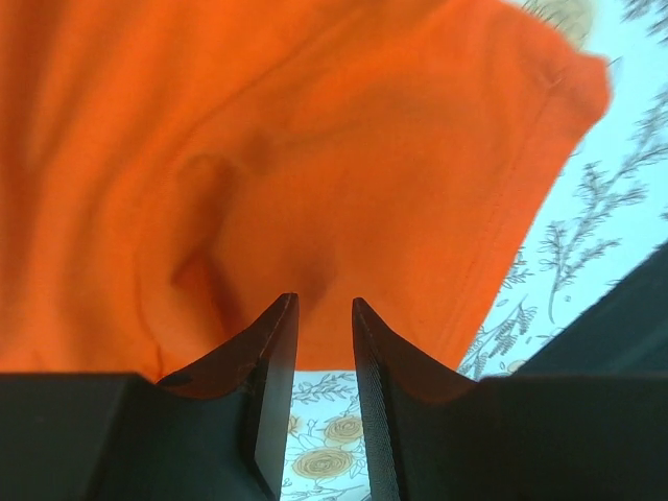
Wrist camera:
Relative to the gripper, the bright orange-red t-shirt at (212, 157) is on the left.
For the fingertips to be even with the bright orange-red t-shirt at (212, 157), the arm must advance 3 centimeters.
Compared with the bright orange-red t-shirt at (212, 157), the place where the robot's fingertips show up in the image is lower.
